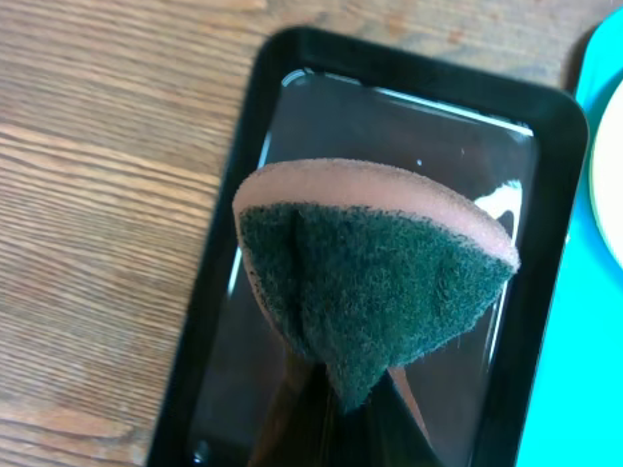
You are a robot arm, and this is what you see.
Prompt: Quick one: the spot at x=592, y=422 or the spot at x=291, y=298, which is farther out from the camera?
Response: spot at x=592, y=422

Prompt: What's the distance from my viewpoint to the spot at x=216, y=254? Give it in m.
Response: 0.248

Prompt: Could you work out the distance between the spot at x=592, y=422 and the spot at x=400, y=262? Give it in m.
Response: 0.259

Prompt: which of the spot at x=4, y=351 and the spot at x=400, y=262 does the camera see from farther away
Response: spot at x=4, y=351

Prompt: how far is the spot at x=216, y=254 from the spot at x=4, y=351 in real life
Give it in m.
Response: 0.153

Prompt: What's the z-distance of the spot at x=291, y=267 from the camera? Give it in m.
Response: 0.082

